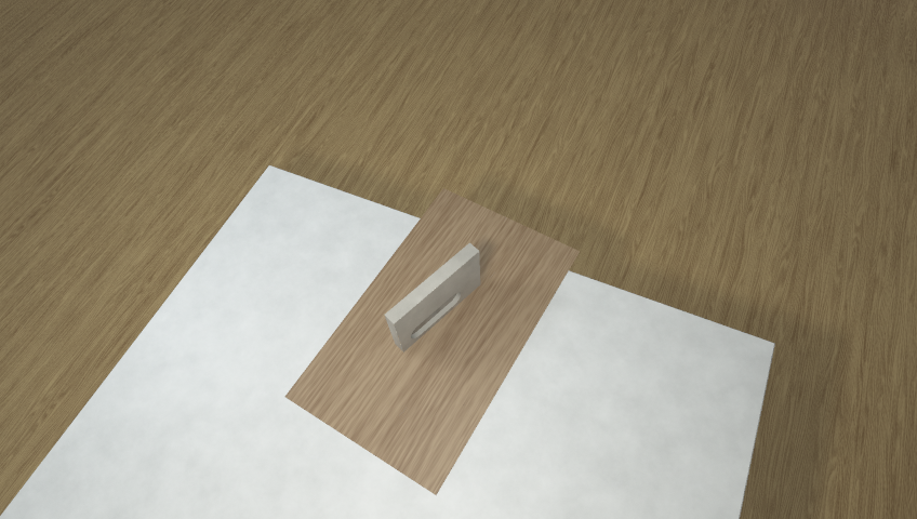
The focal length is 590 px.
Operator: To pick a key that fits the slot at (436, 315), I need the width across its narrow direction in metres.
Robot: 0.039 meters.
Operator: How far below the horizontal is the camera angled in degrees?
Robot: 59 degrees.
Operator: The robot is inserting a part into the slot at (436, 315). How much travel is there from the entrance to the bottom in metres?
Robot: 0.009 meters.
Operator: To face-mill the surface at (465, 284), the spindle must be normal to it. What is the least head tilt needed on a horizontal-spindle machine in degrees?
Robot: 0 degrees.
